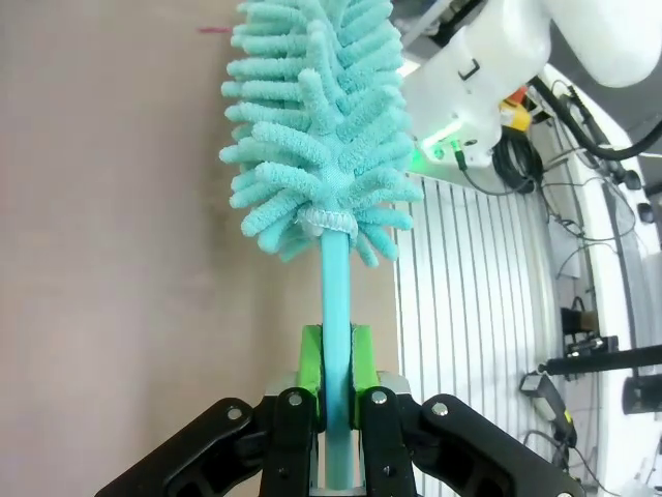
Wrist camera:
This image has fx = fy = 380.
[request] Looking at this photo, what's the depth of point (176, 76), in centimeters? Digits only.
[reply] 27.0
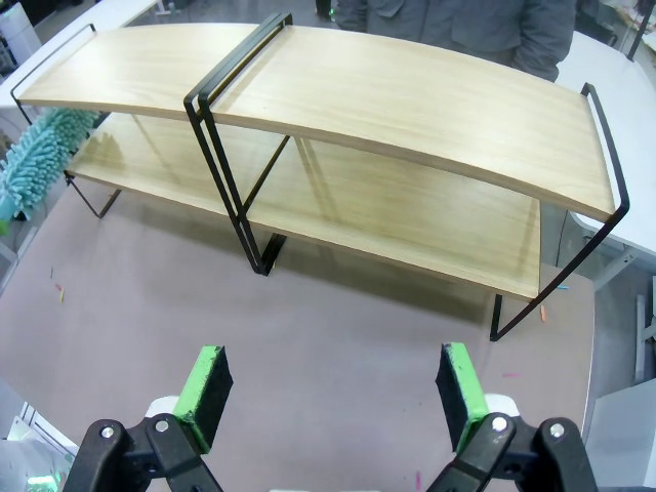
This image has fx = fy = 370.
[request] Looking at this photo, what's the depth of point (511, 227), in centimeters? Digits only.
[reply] 46.9
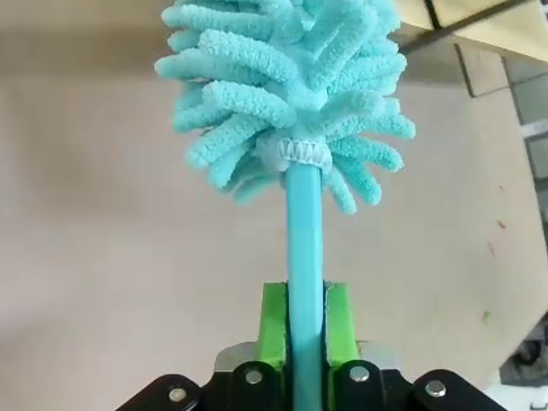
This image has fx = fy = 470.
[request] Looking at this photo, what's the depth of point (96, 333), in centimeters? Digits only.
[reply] 29.6
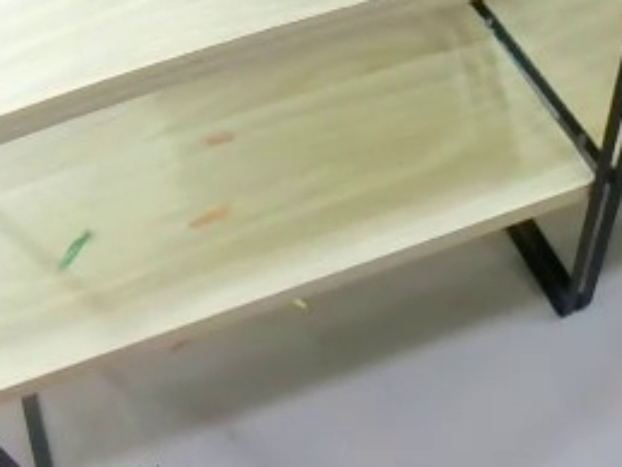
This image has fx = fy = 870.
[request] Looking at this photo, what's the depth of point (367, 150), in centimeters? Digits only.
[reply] 53.3
